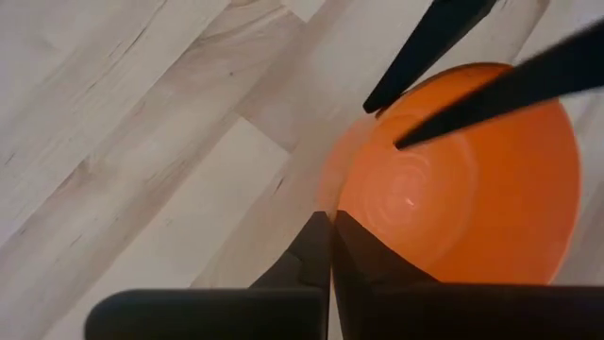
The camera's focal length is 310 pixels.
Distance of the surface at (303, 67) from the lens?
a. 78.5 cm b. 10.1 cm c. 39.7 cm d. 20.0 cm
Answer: d
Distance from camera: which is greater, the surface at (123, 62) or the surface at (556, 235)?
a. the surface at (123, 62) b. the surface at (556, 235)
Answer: a
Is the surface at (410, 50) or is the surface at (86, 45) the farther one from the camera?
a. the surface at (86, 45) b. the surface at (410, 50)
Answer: a
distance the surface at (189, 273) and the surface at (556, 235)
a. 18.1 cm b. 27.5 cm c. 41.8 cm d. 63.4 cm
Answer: a
